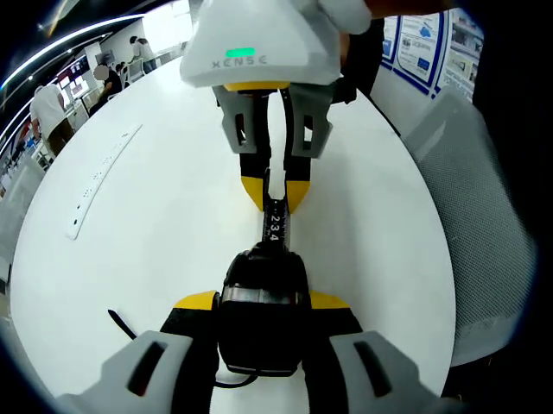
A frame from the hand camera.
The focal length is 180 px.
Operator: I'm trying to tell which is farther from the camera, point (341,176) or point (333,107).
Robot: Point (333,107)
Operator: closest to cam between point (410,138) and point (261,214)?
Robot: Point (261,214)
Operator: Roughly how far is point (410,138) from point (420,182) in the actual scene?
Robot: 113 millimetres
Operator: Let me know the depth of point (420,182).
Robot: 227 millimetres
Operator: Is the distance from the camera to point (346,168) greater than the distance to point (199,132)? Answer yes or no.
Robot: No
